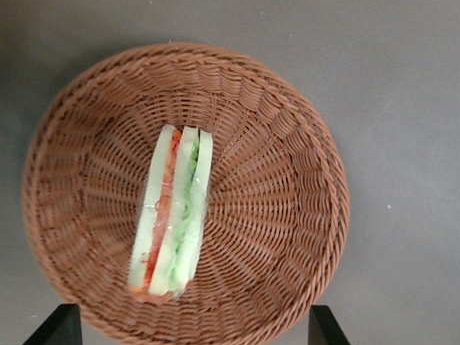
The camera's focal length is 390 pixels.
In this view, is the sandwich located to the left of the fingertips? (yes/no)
Yes.
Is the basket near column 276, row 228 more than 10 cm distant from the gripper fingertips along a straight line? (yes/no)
Yes.
